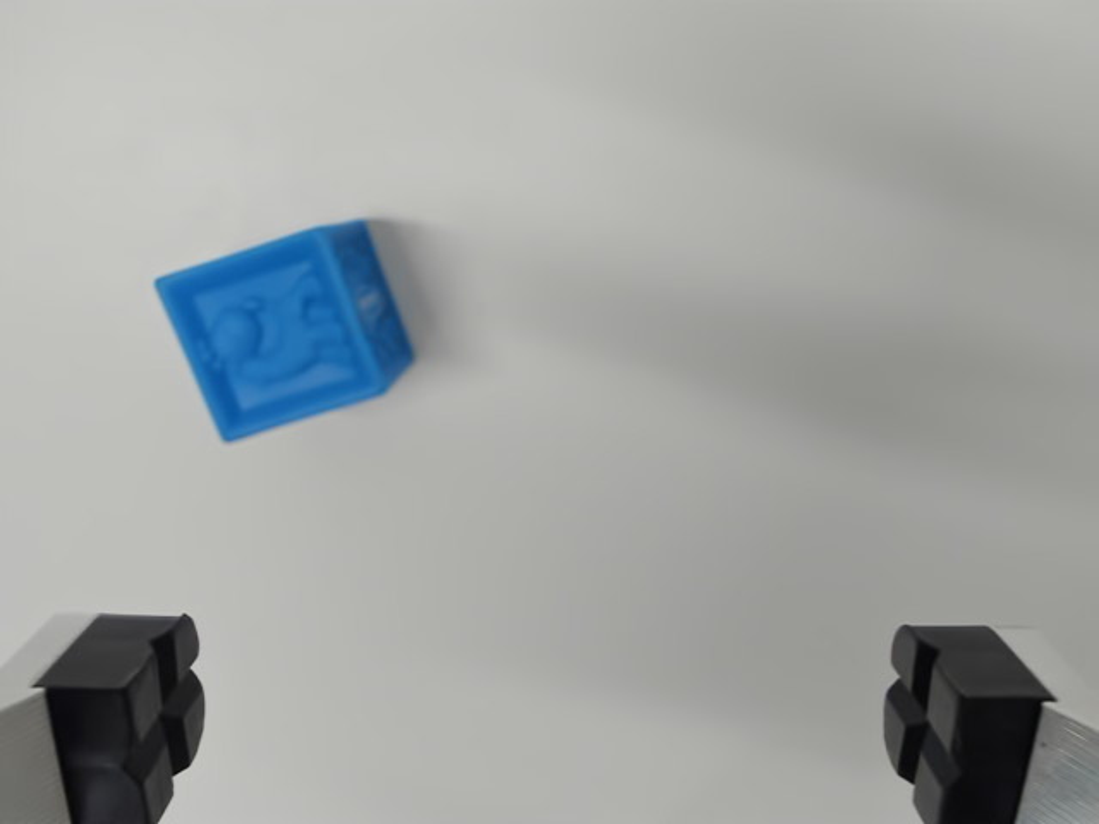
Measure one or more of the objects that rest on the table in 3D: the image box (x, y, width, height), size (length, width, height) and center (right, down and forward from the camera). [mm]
blue toy block: [156, 221, 258, 220], [58, 53, 51], [-82, -29, 293] mm

